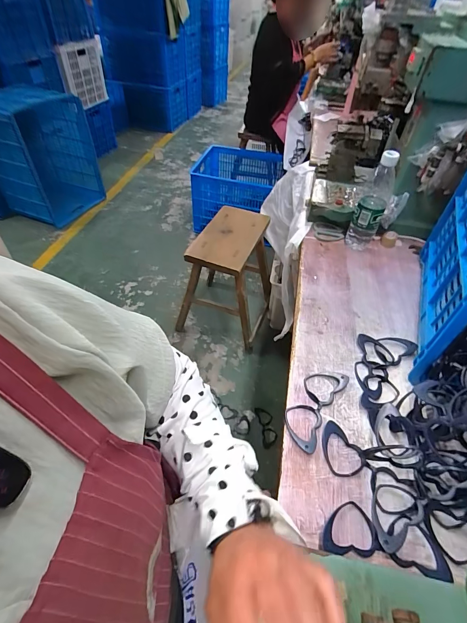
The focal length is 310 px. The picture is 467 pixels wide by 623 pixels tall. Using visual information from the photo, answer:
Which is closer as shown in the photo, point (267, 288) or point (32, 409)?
point (32, 409)

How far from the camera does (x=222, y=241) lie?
1.221 m

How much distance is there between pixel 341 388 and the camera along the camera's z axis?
1.711 ft

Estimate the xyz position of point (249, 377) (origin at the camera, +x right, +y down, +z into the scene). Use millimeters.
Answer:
(68, 288, 1357)

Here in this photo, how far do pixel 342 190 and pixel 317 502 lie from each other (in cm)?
76.4

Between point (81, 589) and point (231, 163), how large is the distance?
229.5 cm

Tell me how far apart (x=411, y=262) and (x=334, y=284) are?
23.7 cm

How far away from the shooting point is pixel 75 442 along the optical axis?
20.9 centimetres

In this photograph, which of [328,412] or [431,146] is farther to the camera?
[431,146]

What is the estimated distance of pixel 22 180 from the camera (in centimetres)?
177.6

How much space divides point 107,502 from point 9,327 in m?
0.137

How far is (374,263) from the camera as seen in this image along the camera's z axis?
0.769 m

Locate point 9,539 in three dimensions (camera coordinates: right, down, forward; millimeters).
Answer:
(-122, 125, 170)

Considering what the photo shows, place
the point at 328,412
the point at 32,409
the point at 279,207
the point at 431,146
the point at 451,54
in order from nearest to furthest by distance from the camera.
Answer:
the point at 32,409 < the point at 328,412 < the point at 451,54 < the point at 431,146 < the point at 279,207

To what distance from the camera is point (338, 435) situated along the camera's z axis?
1.533 ft

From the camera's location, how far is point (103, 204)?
2.276 metres

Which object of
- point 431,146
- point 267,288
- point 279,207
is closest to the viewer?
point 431,146

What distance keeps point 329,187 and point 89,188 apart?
1.941m

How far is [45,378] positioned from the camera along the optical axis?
7.78 inches

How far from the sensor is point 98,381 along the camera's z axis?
0.220m

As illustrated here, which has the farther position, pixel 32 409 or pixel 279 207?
pixel 279 207

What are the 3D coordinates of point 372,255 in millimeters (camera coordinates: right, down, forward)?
(356, -144, 799)
